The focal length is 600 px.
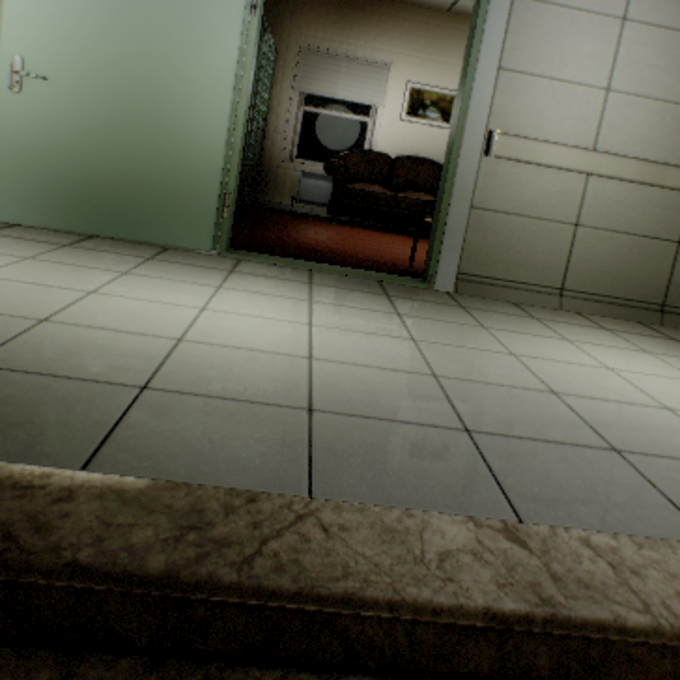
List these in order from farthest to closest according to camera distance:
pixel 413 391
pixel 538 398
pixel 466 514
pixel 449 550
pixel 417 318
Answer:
1. pixel 417 318
2. pixel 538 398
3. pixel 413 391
4. pixel 466 514
5. pixel 449 550

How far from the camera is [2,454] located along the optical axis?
1376mm

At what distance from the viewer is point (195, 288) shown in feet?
10.3

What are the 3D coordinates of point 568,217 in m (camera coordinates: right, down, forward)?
(1.69, -0.91, 4.25)

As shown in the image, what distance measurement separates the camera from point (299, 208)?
9.00 metres

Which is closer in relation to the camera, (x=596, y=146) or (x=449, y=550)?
(x=449, y=550)

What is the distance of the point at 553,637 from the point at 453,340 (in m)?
1.88

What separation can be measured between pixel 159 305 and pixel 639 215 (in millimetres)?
3490

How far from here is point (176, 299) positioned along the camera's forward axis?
2.87m

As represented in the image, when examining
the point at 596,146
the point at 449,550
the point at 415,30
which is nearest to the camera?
the point at 449,550

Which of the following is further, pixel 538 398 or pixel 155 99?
pixel 155 99

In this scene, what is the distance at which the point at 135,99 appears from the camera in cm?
375

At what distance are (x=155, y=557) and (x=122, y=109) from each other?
11.2ft

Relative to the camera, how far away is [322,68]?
27.5 ft

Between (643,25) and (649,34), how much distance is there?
8 cm

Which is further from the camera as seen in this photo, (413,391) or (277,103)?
(277,103)

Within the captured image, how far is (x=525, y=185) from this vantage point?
417cm

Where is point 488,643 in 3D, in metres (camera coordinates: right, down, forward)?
(0.28, 0.56, 1.21)

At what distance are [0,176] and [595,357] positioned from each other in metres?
3.75

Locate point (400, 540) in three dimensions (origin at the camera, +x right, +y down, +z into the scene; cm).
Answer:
(13, 41, 131)

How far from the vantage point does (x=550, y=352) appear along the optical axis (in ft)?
10.2

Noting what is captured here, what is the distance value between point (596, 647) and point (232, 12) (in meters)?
3.84

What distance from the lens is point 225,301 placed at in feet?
9.80
